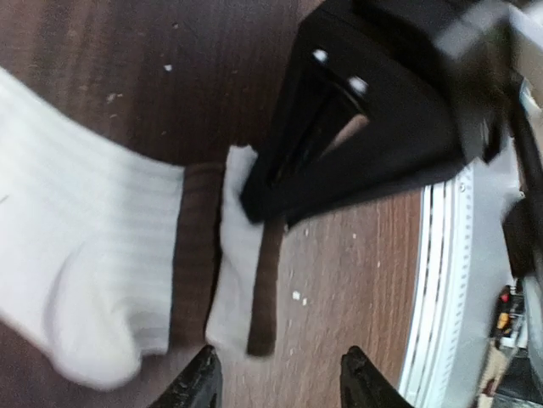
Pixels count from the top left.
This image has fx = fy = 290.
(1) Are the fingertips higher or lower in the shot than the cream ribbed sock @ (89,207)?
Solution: In the shot, the fingertips appear lower than the cream ribbed sock @ (89,207).
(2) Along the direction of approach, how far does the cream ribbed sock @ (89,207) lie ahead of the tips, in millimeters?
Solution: Around 17 mm forward.
